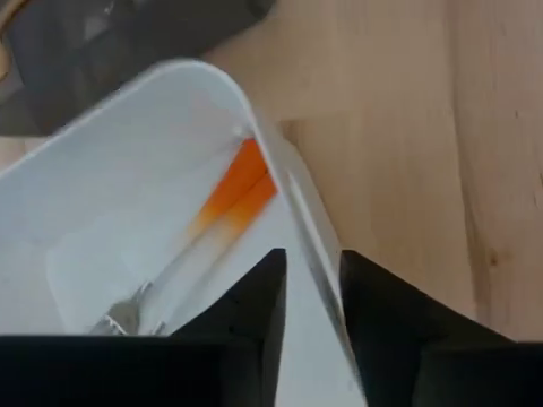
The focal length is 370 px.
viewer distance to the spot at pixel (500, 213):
14.9 centimetres
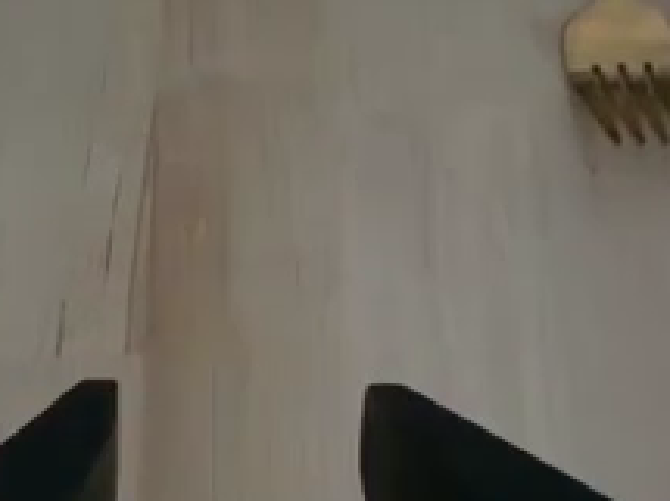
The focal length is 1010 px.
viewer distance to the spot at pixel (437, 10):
26.0 centimetres
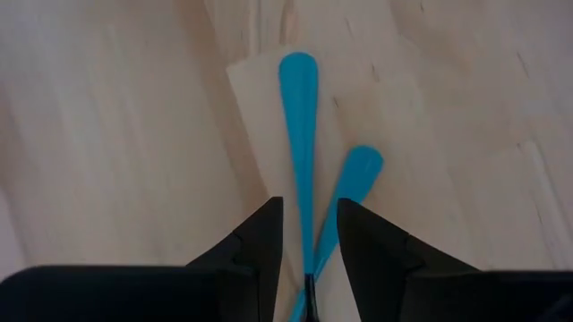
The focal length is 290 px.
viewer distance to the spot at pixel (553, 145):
14.1 centimetres
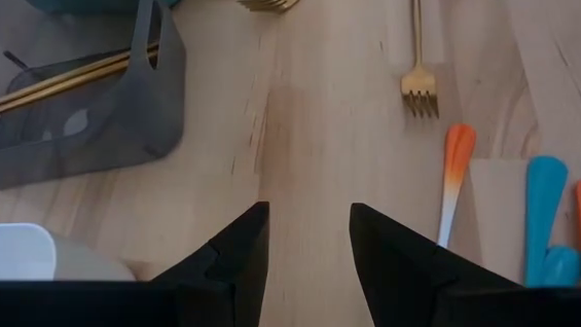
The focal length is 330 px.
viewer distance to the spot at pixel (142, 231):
22.6 centimetres
